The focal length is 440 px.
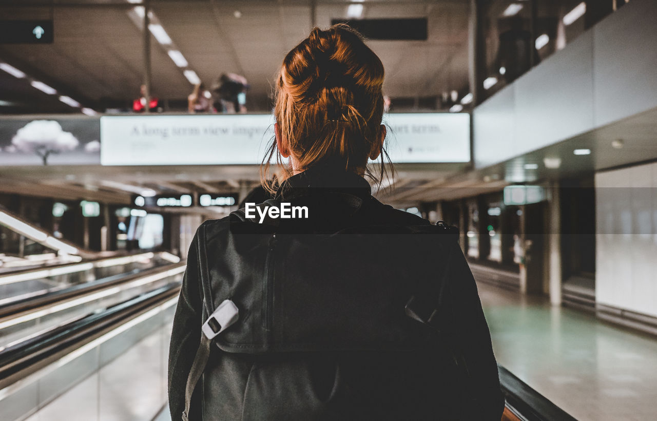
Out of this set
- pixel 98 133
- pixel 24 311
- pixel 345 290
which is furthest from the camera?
pixel 98 133

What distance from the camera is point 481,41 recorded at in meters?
7.95

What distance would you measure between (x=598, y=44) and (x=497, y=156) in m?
2.42

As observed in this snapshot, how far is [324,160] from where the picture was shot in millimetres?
807

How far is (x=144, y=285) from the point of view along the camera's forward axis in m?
9.30

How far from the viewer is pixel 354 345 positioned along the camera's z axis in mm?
723

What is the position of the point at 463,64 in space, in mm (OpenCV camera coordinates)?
(2993, -3233, 9812)

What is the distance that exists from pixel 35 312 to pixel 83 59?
24.6 feet

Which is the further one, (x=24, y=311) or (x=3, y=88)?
(x=3, y=88)

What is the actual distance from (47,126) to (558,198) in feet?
34.5

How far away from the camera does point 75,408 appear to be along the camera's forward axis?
3348 mm

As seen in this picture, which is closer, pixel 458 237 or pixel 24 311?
pixel 458 237

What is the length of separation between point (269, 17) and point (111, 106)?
570 cm

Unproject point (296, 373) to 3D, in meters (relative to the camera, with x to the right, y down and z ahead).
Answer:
(-0.05, 0.27, 0.73)

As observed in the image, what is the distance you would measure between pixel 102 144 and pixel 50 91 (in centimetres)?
572

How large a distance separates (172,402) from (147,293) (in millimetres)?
4019

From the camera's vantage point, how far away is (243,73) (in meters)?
9.82

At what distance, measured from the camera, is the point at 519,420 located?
6.69 ft

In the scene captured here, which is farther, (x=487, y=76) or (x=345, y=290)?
(x=487, y=76)

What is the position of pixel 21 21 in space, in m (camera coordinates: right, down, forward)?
(-5.00, -3.08, 7.19)

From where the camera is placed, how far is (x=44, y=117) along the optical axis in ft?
23.7

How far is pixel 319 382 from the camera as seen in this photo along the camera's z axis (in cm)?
72

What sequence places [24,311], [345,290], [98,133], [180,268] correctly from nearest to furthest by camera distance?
1. [345,290]
2. [24,311]
3. [98,133]
4. [180,268]
